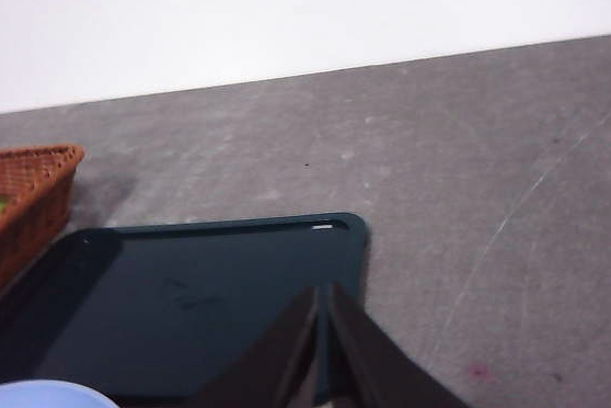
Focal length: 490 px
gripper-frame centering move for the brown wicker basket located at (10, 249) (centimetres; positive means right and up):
-24, -12
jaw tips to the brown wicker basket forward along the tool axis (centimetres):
23
